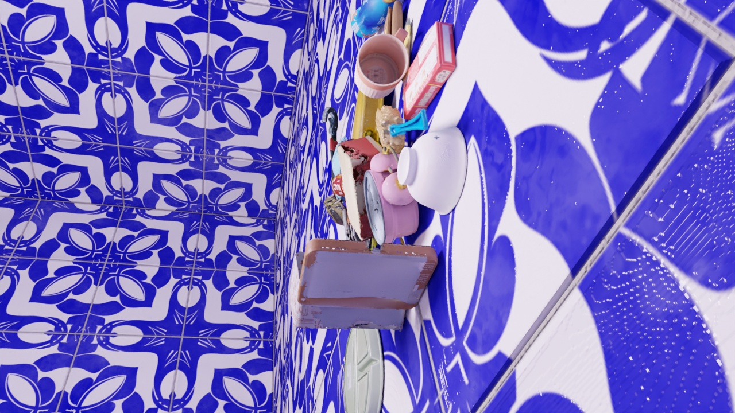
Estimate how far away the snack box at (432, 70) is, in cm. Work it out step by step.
Edges: (452, 25), (406, 119)
True span parallel to the image plane: about 15.7 cm
Span in the image = sqrt((452 - 406)^2 + (119 - 25)^2) = 105 px
Focal length: about 530 px
Distance from the camera = focal length * true span / span in the image = 530 * 15.7 / 105 = 79.2 cm
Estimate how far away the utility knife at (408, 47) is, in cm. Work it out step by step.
Edges: (409, 23), (402, 115)
True span parallel to the image plane: about 16.1 cm
Span in the image = sqrt((409 - 402)^2 + (115 - 23)^2) = 92 px
Distance from the camera = focal length * true span / span in the image = 530 * 16.1 / 92 = 92.8 cm
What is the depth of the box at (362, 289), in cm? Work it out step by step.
Edges: (289, 282), (425, 288)
True span parallel to the image plane: about 20.4 cm
Span in the image = sqrt((425 - 289)^2 + (288 - 282)^2) = 136 px
Distance from the camera = focal length * true span / span in the image = 530 * 20.4 / 136 = 79.5 cm
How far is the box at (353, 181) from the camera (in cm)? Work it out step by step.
Edges: (354, 139), (370, 238)
True span parallel to the image plane: about 17.3 cm
Span in the image = sqrt((370 - 354)^2 + (238 - 139)^2) = 100 px
Distance from the camera = focal length * true span / span in the image = 530 * 17.3 / 100 = 91.7 cm
